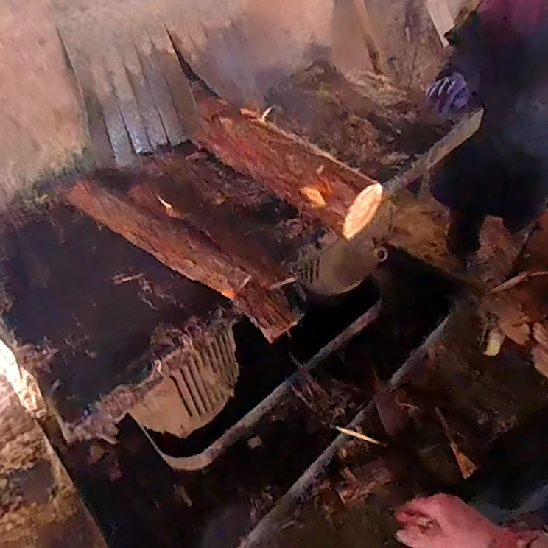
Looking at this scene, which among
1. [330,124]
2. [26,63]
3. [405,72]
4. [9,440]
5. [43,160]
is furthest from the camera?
[405,72]

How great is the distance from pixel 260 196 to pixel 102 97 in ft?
1.271

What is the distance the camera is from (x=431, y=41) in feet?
6.370

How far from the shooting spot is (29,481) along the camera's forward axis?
131.4cm

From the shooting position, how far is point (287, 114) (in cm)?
110.6

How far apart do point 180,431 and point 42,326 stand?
567mm

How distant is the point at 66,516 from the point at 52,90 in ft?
3.714

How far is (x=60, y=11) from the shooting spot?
750mm

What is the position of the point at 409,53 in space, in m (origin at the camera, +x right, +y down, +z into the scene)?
(0.669, -1.092, 2.065)

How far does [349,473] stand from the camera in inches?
49.51

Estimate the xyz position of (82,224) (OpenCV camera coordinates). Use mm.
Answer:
(-392, -102, 852)

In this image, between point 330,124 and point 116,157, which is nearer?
point 116,157

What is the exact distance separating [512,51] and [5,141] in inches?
52.53

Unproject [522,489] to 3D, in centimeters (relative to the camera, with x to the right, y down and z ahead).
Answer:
(79.2, 68.6, 132.8)

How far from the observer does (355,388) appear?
4.467 ft

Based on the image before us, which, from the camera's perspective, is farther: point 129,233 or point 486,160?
point 486,160

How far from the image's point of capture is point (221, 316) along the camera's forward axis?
0.703 metres

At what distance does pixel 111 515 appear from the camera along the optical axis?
46.37 inches

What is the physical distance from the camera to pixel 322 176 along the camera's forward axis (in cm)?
75.7

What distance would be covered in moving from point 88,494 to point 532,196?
1765 mm

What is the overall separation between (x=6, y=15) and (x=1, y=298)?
0.478 meters

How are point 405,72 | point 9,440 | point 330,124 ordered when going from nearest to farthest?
1. point 330,124
2. point 9,440
3. point 405,72

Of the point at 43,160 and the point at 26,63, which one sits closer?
the point at 26,63
